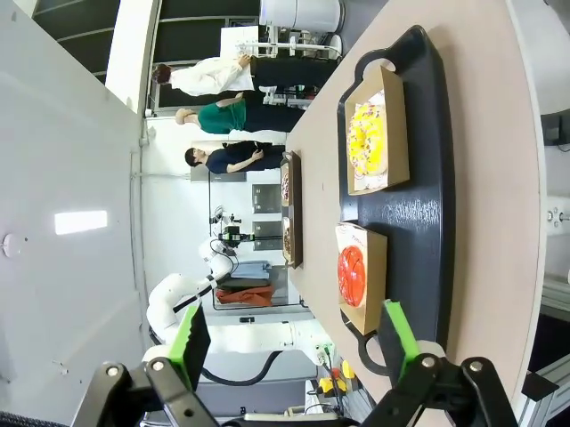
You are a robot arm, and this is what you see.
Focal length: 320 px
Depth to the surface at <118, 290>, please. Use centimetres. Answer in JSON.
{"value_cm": 333.5}

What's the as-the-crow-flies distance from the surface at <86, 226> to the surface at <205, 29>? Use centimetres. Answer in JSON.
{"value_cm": 333.5}

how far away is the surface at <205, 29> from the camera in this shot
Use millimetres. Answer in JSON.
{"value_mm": 4143}

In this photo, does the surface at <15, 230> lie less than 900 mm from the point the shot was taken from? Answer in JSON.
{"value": false}

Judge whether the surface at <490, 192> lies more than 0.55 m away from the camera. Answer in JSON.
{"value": false}

